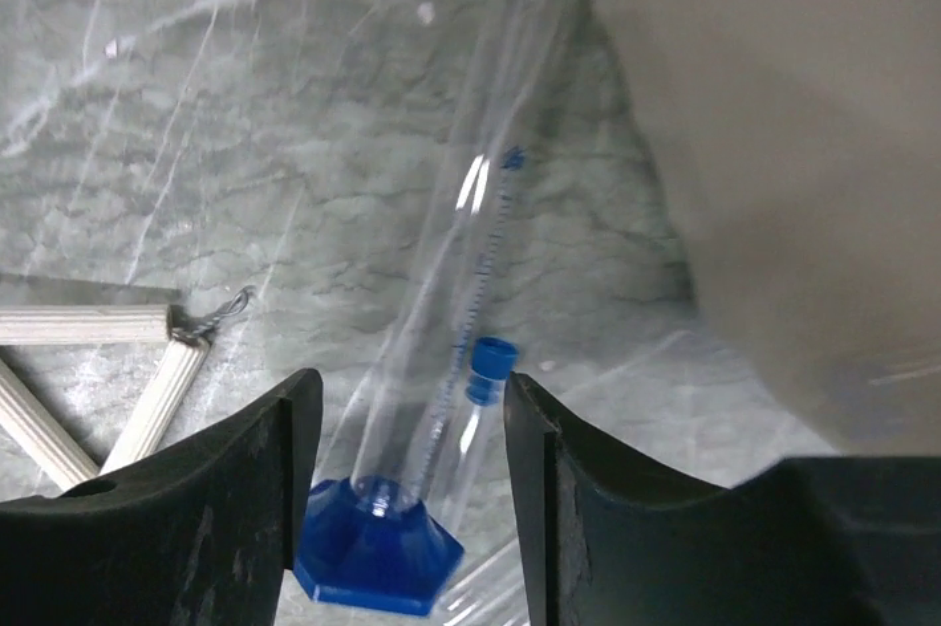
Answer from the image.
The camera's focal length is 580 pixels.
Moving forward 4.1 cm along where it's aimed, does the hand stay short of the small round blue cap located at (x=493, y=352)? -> No
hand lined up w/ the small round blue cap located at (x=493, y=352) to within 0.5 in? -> No
